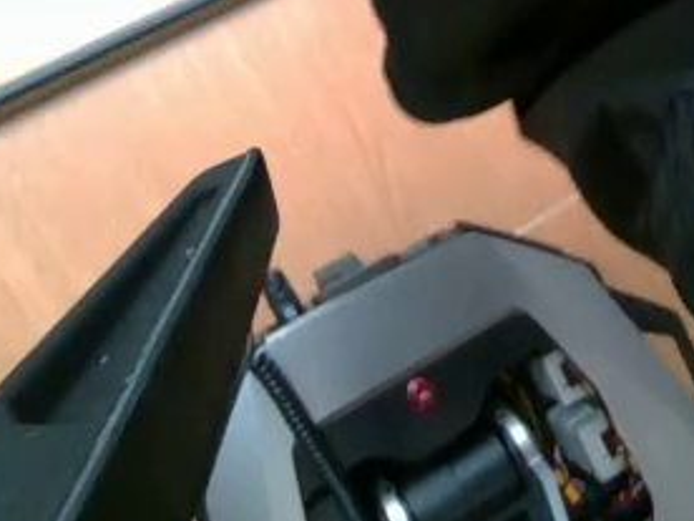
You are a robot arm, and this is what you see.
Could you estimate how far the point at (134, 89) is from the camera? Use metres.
1.021 metres
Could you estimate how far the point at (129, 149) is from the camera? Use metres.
1.023 metres
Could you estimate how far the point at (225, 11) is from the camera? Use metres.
1.031 metres
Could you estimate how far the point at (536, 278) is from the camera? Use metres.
0.844 metres
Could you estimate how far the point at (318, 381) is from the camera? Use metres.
0.808 metres
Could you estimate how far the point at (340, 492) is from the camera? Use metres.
0.822 metres
